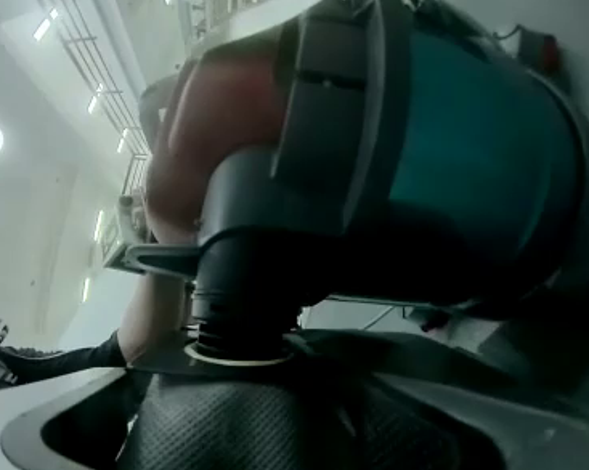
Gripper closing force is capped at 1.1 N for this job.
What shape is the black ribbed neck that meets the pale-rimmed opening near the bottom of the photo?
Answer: It is cylindrical, like a short round tube.
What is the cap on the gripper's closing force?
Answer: The gripper's closing force is capped at 1.1 N.
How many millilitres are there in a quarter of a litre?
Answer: 250 millilitres
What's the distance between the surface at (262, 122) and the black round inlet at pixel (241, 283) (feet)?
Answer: 0.3ft
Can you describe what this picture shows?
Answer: A close-up view of a teal and black device whose black spout meets a pale-rimmed opening above dark textured material, with an arm behind it in a brightly lit room.
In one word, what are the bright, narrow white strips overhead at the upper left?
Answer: Lights
